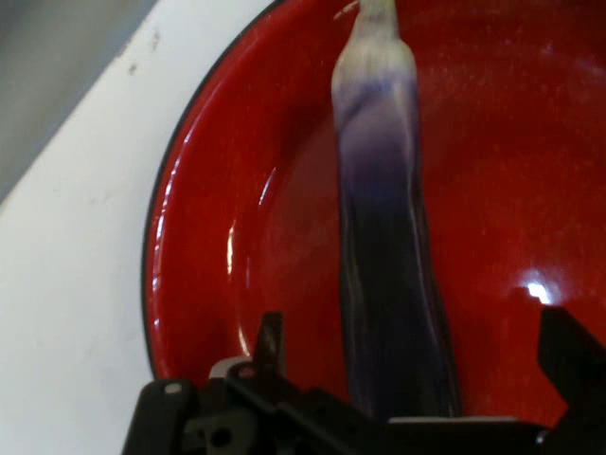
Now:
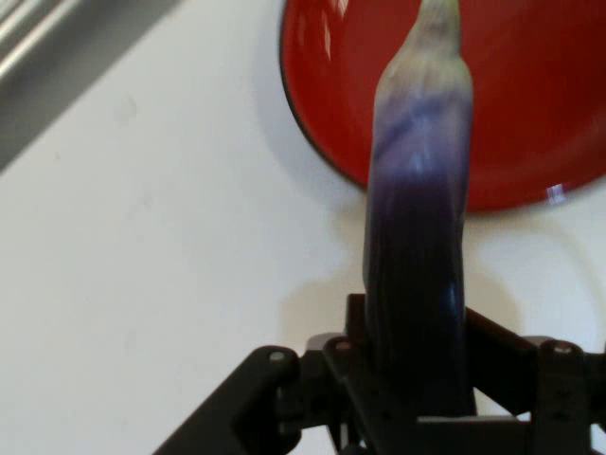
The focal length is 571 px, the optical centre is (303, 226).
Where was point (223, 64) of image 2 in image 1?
[94, 310]
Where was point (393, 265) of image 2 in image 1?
moved
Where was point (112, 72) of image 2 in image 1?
out of view
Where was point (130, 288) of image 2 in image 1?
out of view
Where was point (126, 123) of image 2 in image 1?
out of view
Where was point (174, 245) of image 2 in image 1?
out of view
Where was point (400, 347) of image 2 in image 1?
moved
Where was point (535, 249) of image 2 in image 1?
out of view
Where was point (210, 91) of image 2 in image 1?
[80, 356]
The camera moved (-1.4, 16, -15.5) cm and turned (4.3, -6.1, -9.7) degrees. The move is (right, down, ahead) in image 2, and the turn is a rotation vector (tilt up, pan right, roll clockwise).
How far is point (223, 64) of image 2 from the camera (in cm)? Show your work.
In image 1: (94, 310)
Lens distortion: small
With the camera's turn undone = (94, 310) rotated by (-4.3, 6.1, 9.7) degrees = (144, 320)
Disparity in y = 320 - 64 = 256 px
Pixels from centre = 320 - 226 = 94 px
Depth = (focal length * move down - pixels from centre * move ahead) / disparity = (571 * 16 - 94 * (-15.5)) / 256 = (9136 - (-1457)) / 256 = 10593 / 256 = 41.4 cm
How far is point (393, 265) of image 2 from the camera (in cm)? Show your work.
In image 1: it moved, so can't triangulate
Estimated depth ≈ 14.8 cm
